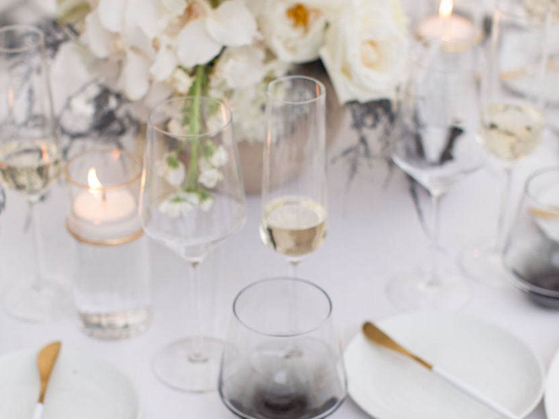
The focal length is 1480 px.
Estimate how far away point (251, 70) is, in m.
1.221
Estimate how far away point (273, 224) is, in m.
1.142
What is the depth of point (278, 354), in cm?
106.7
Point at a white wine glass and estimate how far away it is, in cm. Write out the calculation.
Pixel: (27, 153)
Edges: (15, 26), (41, 318)
Apparent span = sqrt((41 - 15)**2 + (318 - 26)**2) = 293 px
Real span ~ 24.2 cm
Distance from the camera = focal length * real span / apparent span = 1480 * 24.2 / 293 = 122.2 cm
